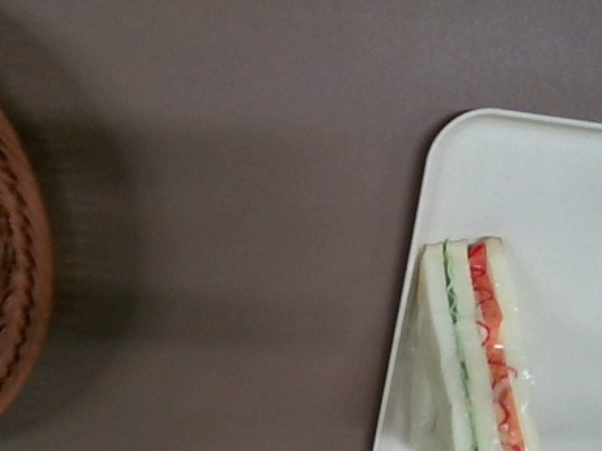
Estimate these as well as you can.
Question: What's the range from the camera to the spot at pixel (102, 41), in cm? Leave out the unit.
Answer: 34.8

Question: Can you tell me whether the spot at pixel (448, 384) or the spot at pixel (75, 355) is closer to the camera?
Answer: spot at pixel (448, 384)

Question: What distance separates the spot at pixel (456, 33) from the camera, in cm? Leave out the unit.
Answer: 34.4

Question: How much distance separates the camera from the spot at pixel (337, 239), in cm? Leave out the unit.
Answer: 37.3

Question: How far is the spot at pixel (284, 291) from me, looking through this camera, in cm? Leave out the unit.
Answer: 38.0

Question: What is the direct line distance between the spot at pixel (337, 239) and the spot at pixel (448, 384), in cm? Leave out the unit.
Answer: 11.0

